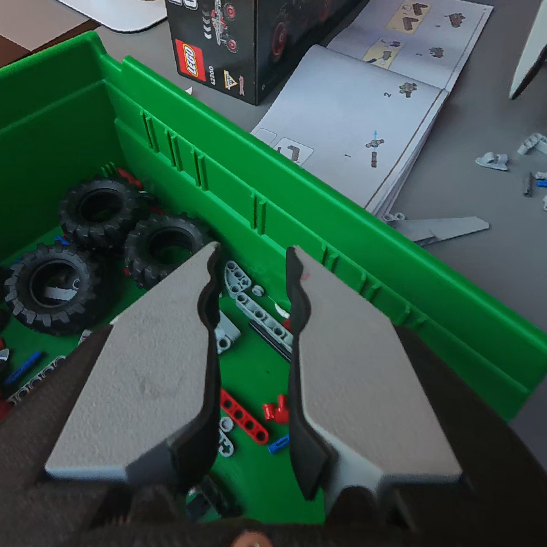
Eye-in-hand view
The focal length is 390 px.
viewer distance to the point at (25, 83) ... 0.214 m
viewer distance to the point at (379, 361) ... 0.085 m
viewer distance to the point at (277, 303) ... 0.247 m
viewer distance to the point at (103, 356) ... 0.083 m
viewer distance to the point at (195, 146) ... 0.215 m
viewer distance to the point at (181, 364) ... 0.082 m
